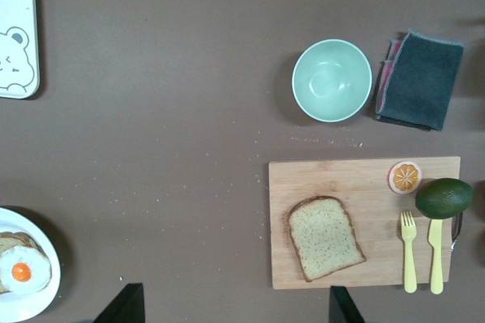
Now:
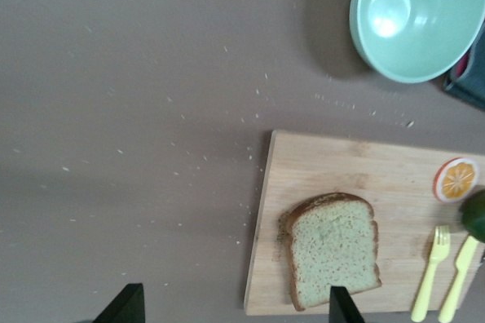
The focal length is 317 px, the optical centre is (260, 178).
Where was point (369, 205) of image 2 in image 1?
[339, 201]
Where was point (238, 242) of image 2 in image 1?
[260, 237]
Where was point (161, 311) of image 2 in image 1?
[218, 289]
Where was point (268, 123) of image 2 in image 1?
[265, 158]
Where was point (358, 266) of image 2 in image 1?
[343, 245]
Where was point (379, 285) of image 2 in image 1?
[364, 259]
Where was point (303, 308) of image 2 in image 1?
[310, 280]
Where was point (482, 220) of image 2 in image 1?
[423, 201]
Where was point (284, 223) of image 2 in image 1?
[285, 220]
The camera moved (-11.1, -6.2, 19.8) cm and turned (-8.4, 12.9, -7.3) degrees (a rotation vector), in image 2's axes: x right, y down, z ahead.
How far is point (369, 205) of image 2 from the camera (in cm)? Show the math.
Match in image 1: (339, 201)
Lens distortion: small
Corrected for the turn = (339, 201) rotated by (8.4, -12.9, 7.3) degrees = (266, 159)
Parallax in x = 266 - 369 = -103 px
Pixels from centre = 266 - 260 = 6 px
Depth = (focal length × move right - pixels from centre × move ahead) / parallax = (317 × (-11.1) - 6 × 19.8) / (-103) = (-3518.7 - 118.8) / (-103) = -3637.5 / (-103) = 35.3 cm
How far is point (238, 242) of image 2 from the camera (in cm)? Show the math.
Match in image 1: (260, 237)
Lens distortion: small
Corrected for the turn = (260, 237) rotated by (8.4, -12.9, 7.3) degrees = (183, 186)
Parallax in y = 186 - 242 = -56 px
Pixels from centre = 186 - 178 = 8 px
Depth = (focal length × move down - pixels from centre × move ahead) / parallax = (317 × (-6.2) - 8 × 19.8) / (-56) = (-1965.4 - 158.4) / (-56) = -2123.8 / (-56) = 37.9 cm
